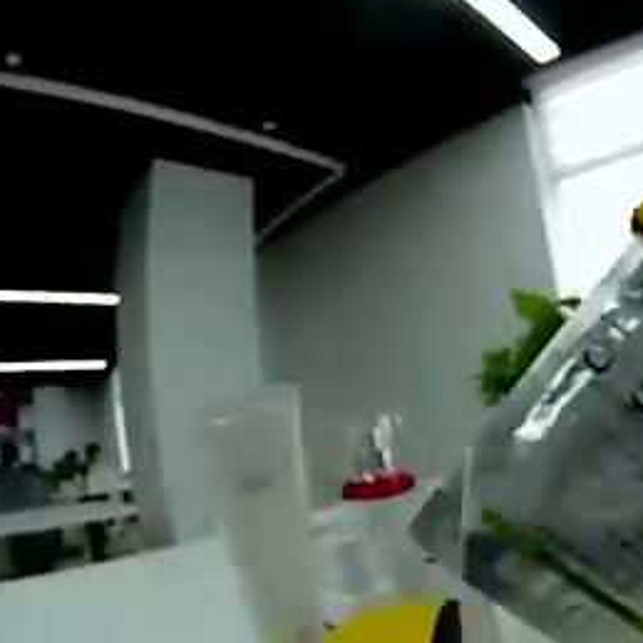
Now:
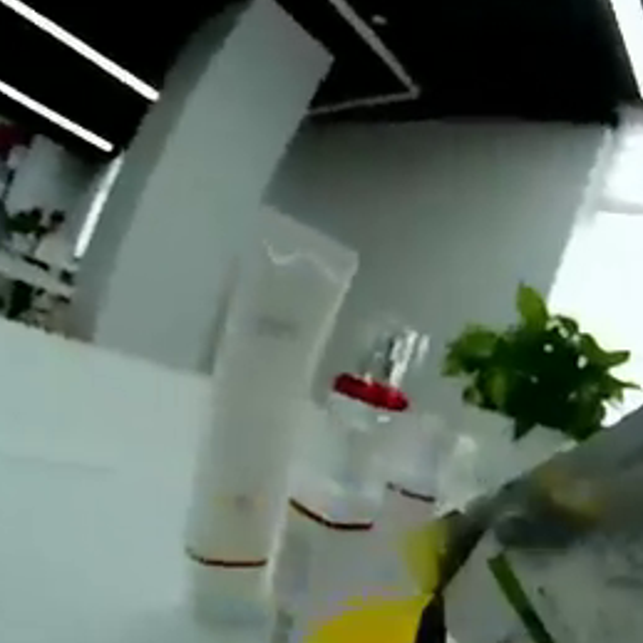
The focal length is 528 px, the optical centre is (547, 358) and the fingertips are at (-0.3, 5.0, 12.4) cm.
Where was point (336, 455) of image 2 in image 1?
[336, 573]
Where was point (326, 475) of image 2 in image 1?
[337, 592]
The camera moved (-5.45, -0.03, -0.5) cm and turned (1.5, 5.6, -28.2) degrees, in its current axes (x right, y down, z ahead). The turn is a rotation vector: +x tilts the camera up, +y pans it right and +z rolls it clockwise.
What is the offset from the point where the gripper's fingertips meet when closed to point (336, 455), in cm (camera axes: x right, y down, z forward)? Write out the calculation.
Match in image 1: (336, 573)
Lens distortion: too large to triangulate
Depth by eye ≈ 17.7 cm
Right of the camera ≈ -7.6 cm
Down from the camera ≈ 3.5 cm
Offset = (right, down, depth) − fingertips = (-7.6, 3.5, 17.7) − (-0.3, 5.0, 12.4) = (-7.3, -1.5, 5.3) cm
Between the fingers? no
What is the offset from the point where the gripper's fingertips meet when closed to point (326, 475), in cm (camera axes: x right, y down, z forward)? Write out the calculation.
Match in image 1: (337, 592)
Lens distortion: too large to triangulate
Depth by eye ≈ 17.5 cm
Right of the camera ≈ -8.0 cm
Down from the camera ≈ 4.2 cm
Offset = (right, down, depth) − fingertips = (-8.0, 4.2, 17.5) − (-0.3, 5.0, 12.4) = (-7.7, -0.8, 5.1) cm
Between the fingers? no
